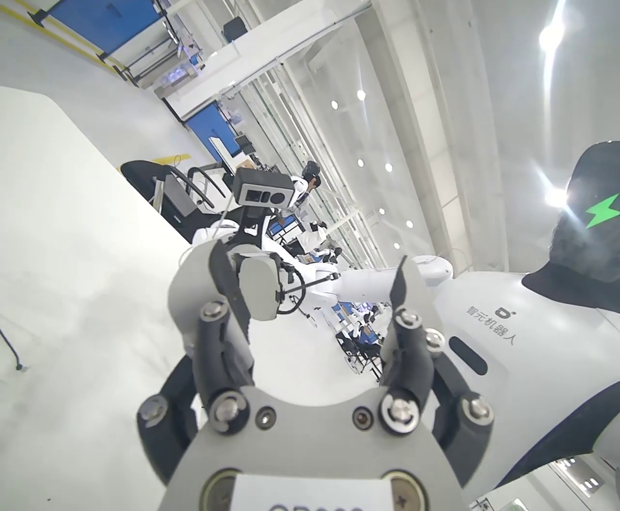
Not the pixel distance, the real one: how far is the point at x=473, y=326 from the point at x=333, y=82? 5.53 m
Not the pixel distance, the real one: how far is the point at x=147, y=175 from the point at x=230, y=240? 1.13 m
Not the pixel distance, the real one: how far is the point at x=392, y=86 from the point at x=260, y=96? 2.90 m
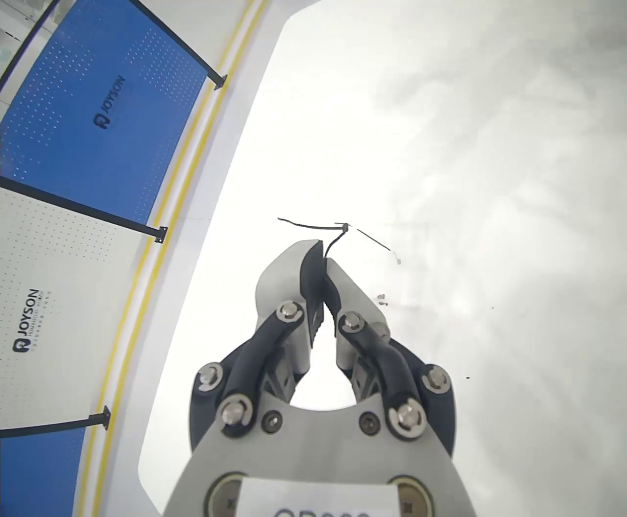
Not the pixel distance, the real one: how far is the point at x=379, y=172 from the point at x=86, y=287? 2.13 m
Not the pixel distance, the real one: how far is the point at x=145, y=361 from the point at x=97, y=45? 2.07 m
Not the pixel distance, the real one: how far is the point at x=404, y=272 from the point at x=220, y=331? 0.28 m
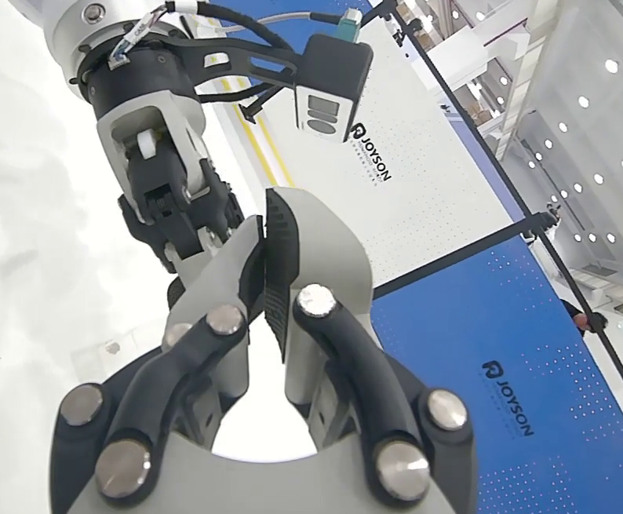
Not the pixel distance, the real one: how far is the point at x=180, y=193 from the point at x=484, y=84? 6.65 m
Not the pixel distance, the real one: how far is the point at x=424, y=105 from the point at x=7, y=475? 2.09 m
Not the pixel distance, the real one: how far is the point at x=344, y=306 from the point at x=88, y=309? 0.28 m
